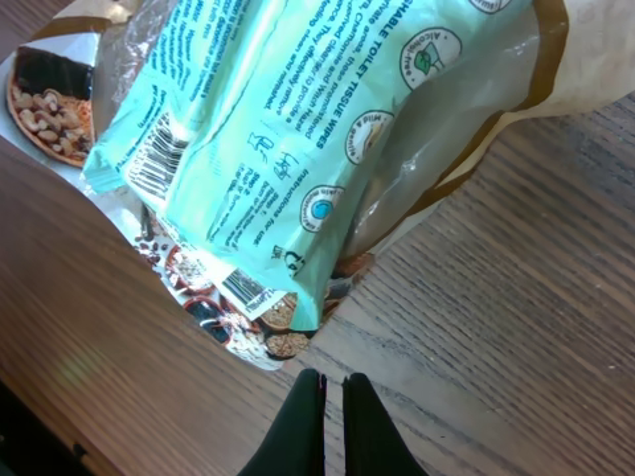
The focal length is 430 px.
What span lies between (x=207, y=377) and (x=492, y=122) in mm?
169

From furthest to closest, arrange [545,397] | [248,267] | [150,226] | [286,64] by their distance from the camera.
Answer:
[150,226], [545,397], [248,267], [286,64]

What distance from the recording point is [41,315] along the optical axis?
0.257 m

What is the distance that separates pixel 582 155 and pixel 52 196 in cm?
24.0

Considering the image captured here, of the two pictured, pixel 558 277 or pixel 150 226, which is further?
pixel 150 226

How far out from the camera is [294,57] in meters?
0.095

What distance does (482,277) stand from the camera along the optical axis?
0.462 ft

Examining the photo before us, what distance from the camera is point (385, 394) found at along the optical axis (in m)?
0.167

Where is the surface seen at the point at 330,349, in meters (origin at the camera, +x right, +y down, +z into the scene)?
(0.005, 0.045, 0.174)

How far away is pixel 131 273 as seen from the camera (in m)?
0.215

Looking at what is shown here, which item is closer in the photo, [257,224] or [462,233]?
[257,224]

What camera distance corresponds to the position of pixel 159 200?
0.122 meters

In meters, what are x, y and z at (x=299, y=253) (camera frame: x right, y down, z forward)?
(-0.004, 0.004, 0.103)

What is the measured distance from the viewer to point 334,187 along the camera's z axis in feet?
0.324

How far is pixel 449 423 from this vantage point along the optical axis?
15.8cm

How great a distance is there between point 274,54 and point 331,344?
11.5 cm

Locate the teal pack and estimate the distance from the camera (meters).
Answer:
(285, 147), 0.101 meters
